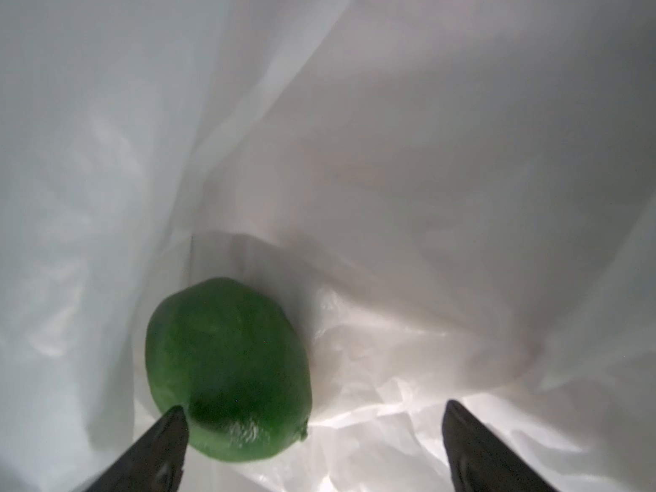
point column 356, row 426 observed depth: 14 cm
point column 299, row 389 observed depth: 12 cm
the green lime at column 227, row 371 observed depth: 10 cm
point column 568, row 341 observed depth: 10 cm
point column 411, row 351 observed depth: 13 cm
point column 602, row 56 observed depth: 9 cm
